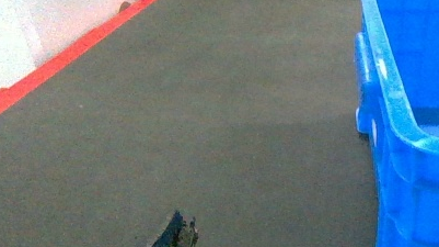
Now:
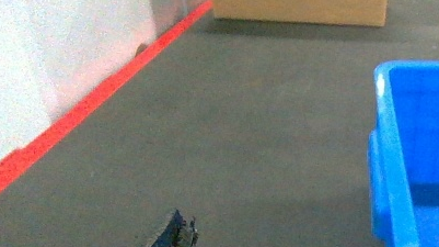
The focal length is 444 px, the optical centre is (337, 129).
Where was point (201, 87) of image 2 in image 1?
[187, 36]
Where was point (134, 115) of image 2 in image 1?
[120, 59]
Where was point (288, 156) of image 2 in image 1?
[275, 90]
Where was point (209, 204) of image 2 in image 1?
[199, 128]
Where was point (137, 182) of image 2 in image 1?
[126, 112]
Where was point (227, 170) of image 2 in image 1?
[215, 102]
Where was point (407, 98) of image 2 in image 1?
[391, 17]
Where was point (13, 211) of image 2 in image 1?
[3, 136]
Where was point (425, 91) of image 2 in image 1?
[407, 10]
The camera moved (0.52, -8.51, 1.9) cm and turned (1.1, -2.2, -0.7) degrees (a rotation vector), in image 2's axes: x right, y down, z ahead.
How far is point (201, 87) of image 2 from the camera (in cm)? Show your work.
In image 1: (187, 36)
Lens distortion: small
With the camera's turn undone = (187, 36) rotated by (-1.1, 2.2, 0.7) degrees = (207, 44)
Parallax in y = 44 − 87 = -43 px
Pixels from centre = 44 − 129 = -85 px
Depth = (focal length × move down − pixels from centre × move ahead) / parallax = (444 × (-8.51) − (-85) × 1.9) / (-43) = (-3778.44 − (-161.5)) / (-43) = -3616.94 / (-43) = 84.1 cm
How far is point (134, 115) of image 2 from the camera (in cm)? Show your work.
In image 1: (120, 59)
Lens distortion: small
With the camera's turn undone = (120, 59) rotated by (-1.1, 2.2, 0.7) degrees = (142, 66)
Parallax in y = 66 − 115 = -49 px
Pixels from centre = 66 − 129 = -63 px
Depth = (focal length × move down − pixels from centre × move ahead) / parallax = (444 × (-8.51) − (-63) × 1.9) / (-49) = (-3778.44 − (-119.7)) / (-49) = -3658.74 / (-49) = 74.7 cm
